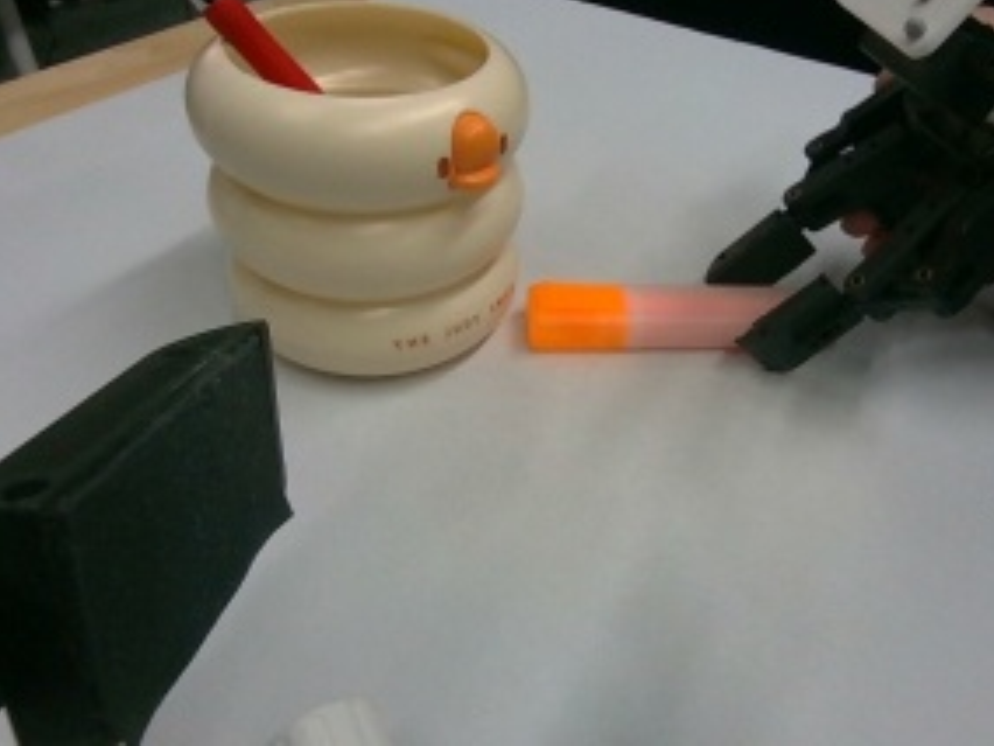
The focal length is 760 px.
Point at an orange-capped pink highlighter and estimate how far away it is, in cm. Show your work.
Position in the image: (582, 316)
Edges: (658, 285), (658, 348)
Span in pixels = 348 − 285 = 63 px
Real span ≈ 2.4 cm
Depth = focal length × real span / span in pixels = 760 × 2.4 / 63 = 29.0 cm
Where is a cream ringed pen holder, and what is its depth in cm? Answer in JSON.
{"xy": [365, 187], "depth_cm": 20.8}
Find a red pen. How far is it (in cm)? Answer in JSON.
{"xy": [218, 1], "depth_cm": 21.7}
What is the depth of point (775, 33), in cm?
100.7
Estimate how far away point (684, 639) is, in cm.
20.1
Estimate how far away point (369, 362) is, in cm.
24.7
